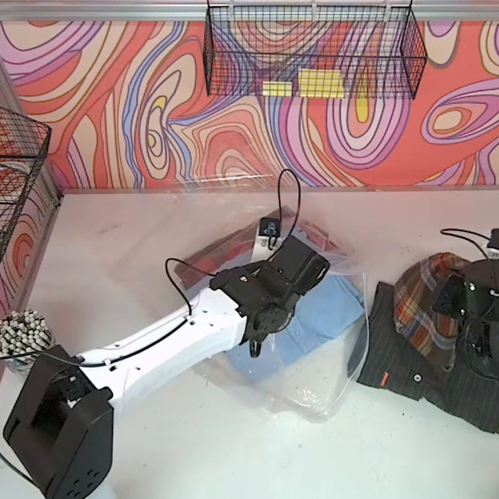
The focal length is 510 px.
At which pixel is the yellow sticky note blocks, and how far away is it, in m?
(312, 85), 0.847 m
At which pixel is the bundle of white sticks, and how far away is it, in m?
(17, 333), 0.774 m
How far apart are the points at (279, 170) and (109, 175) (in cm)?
41.4
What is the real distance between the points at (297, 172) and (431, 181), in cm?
33.8
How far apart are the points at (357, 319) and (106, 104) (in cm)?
69.4
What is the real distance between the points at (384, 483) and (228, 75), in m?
0.82
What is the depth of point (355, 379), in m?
0.89
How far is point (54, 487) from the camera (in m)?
0.44
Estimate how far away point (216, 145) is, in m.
1.17
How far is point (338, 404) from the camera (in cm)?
88.8
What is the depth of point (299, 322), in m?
0.95
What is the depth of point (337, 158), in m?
1.21
